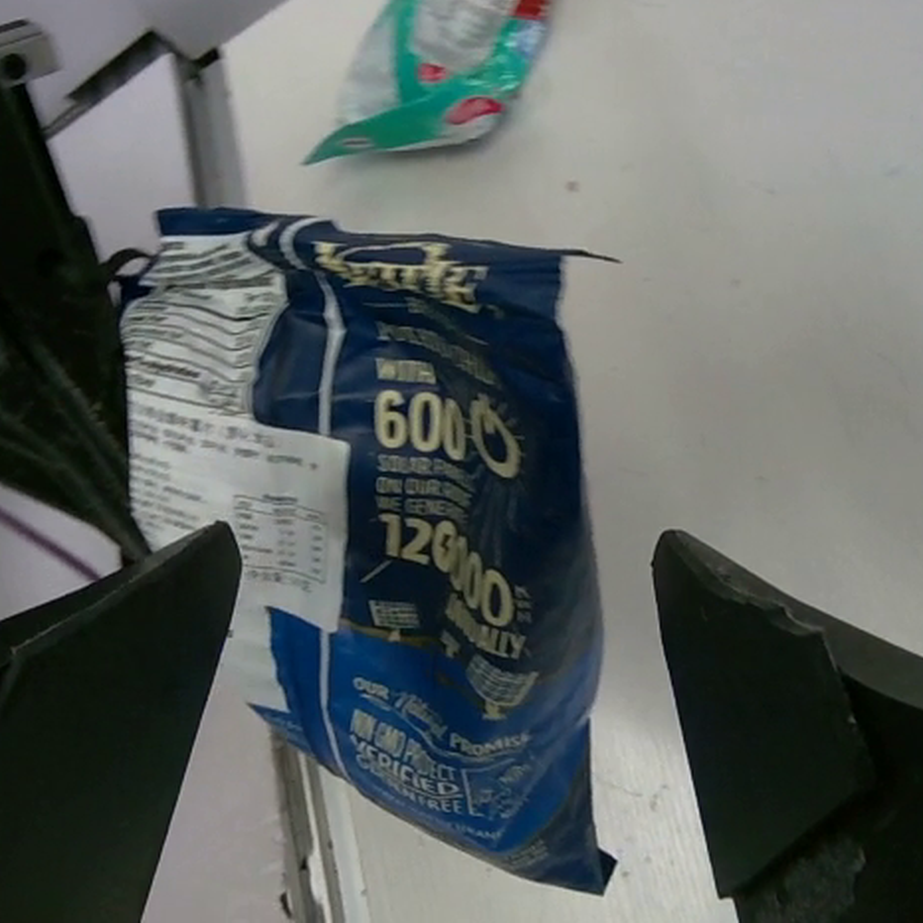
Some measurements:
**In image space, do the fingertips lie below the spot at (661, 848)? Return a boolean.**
False.

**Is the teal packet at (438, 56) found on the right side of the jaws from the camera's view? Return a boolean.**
false

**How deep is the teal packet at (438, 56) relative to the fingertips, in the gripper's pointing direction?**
About 35.7 centimeters along the axis.

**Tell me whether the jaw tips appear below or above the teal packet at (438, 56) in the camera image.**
In the camera image, the jaw tips are below the teal packet at (438, 56).

